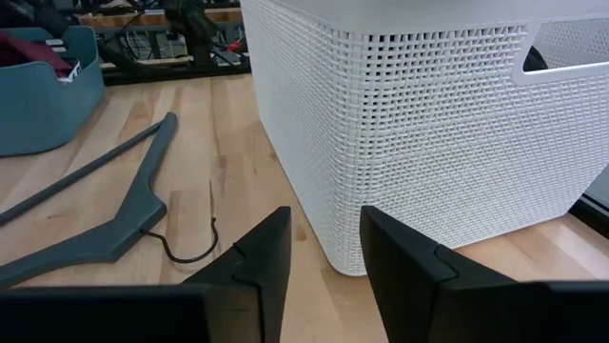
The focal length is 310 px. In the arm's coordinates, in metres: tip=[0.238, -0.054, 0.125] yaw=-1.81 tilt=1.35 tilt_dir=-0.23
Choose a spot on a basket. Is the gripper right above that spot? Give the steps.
Basket: pixel (417, 130)
Going straight down, the gripper lands: below the image
Offset right in the image ~ 0.055 m
Offset up in the image ~ 0.080 m
Image right, in the arm's axes = (cos(yaw), sin(yaw)) = (cos(-1.81), sin(-1.81)) = (-0.237, -0.972)
Image up, in the arm's axes = (-sin(yaw), cos(yaw)) = (0.972, -0.237)
Move = offset right * image right + offset up * image up = 0.055 * (-0.237, -0.972) + 0.080 * (0.972, -0.237) = (0.065, -0.072) m
Goal = tip + move = (0.238, -0.054) + (0.065, -0.072) = (0.303, -0.126) m
Distance to move = sqrt(0.065**2 + (-0.072)**2) = 0.097 m
Lined up (within 0.02 m)? 0.097 >= 0.02, so no
